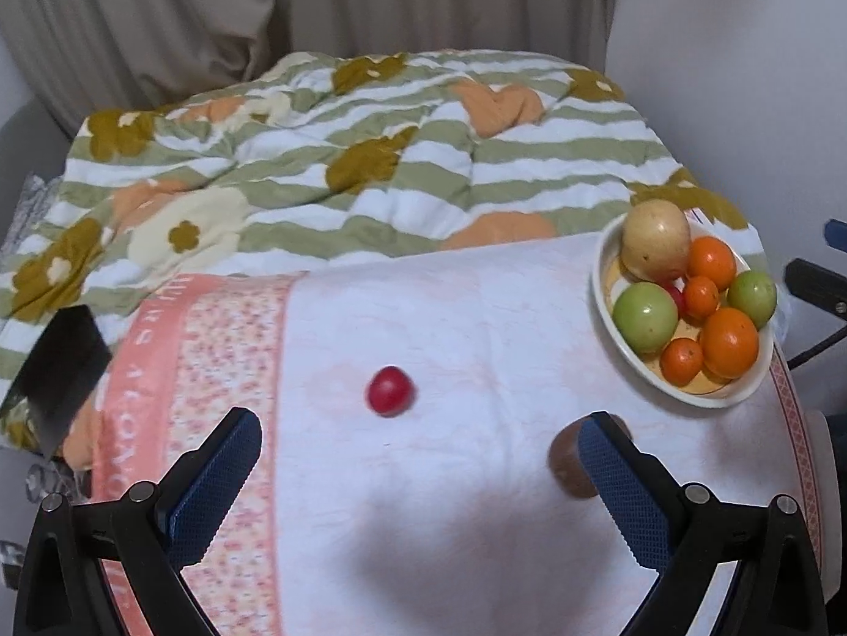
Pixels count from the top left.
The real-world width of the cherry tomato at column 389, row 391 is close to 0.03 m.
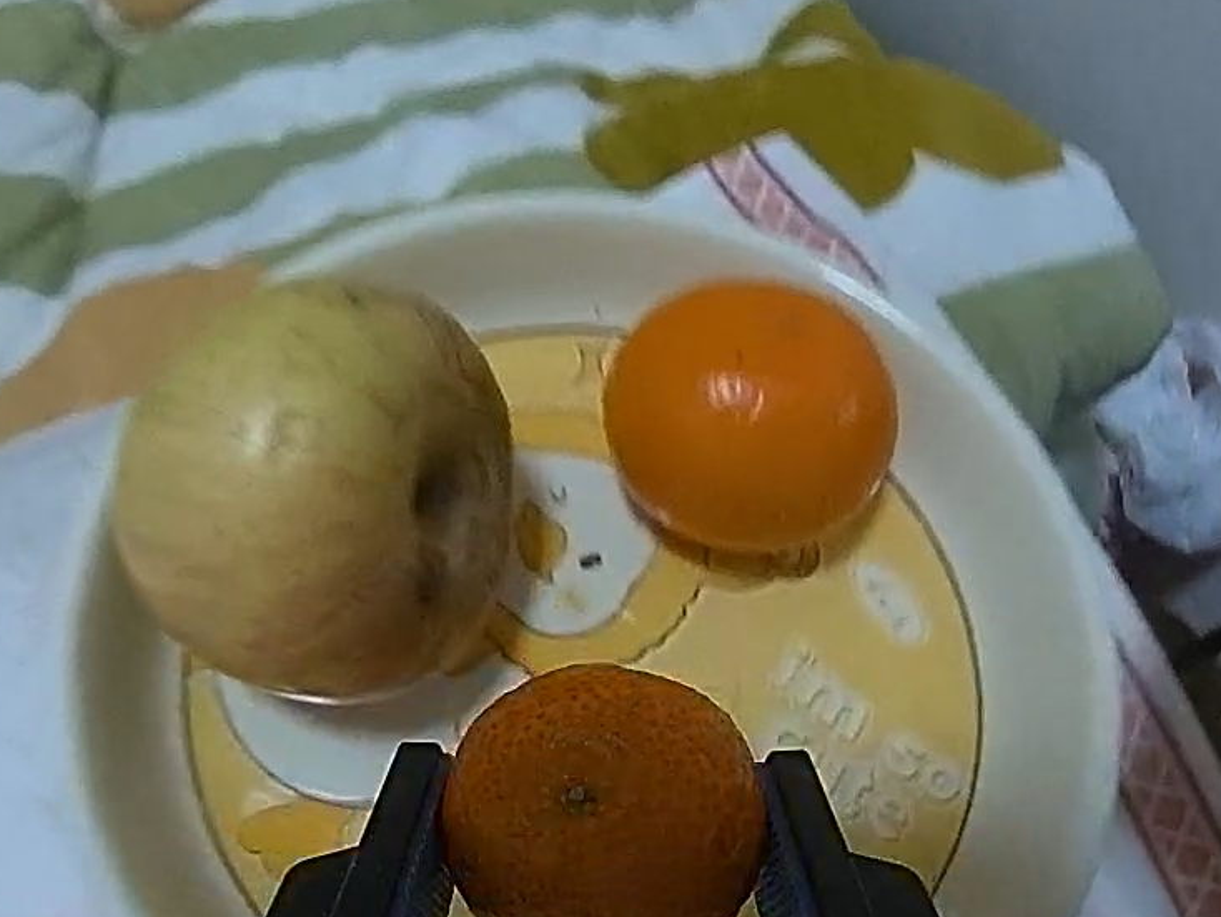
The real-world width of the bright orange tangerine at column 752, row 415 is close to 0.06 m.
